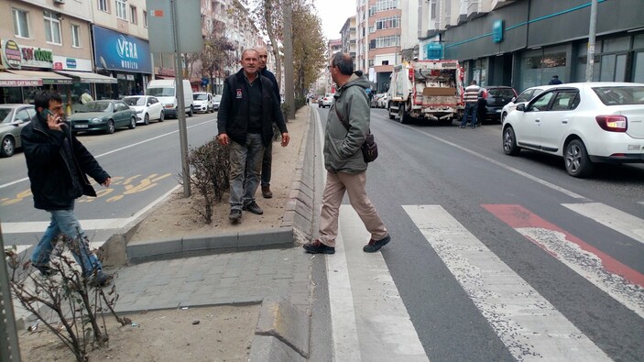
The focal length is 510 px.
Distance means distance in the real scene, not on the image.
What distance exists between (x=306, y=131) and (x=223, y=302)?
557 inches

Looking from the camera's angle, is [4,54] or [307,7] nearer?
[4,54]

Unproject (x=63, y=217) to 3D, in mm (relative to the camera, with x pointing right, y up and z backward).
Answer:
(-2420, -343, -4797)

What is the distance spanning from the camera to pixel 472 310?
406cm

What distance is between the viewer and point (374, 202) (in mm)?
7816

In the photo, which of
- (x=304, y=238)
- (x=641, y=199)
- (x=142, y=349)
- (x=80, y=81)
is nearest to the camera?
(x=142, y=349)

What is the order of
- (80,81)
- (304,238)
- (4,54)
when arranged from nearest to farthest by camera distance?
(304,238), (4,54), (80,81)

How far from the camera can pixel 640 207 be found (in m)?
7.18

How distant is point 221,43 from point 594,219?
53.7m

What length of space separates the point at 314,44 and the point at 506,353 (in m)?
41.7

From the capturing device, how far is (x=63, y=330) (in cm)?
337

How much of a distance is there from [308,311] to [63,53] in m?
31.1

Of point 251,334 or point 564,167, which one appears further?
point 564,167

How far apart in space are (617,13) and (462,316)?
737 inches

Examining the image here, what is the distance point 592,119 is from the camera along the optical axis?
8.92 m

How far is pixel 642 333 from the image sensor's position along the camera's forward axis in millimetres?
3627

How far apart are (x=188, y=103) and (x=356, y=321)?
31765 mm

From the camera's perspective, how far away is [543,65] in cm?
2516

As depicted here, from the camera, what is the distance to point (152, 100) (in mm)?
28406

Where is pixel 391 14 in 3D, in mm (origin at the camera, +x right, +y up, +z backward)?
(10832, 25941, -79688)

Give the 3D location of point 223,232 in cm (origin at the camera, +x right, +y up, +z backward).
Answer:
(-107, -56, -560)

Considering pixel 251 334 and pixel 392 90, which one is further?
pixel 392 90

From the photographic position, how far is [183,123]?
735 cm
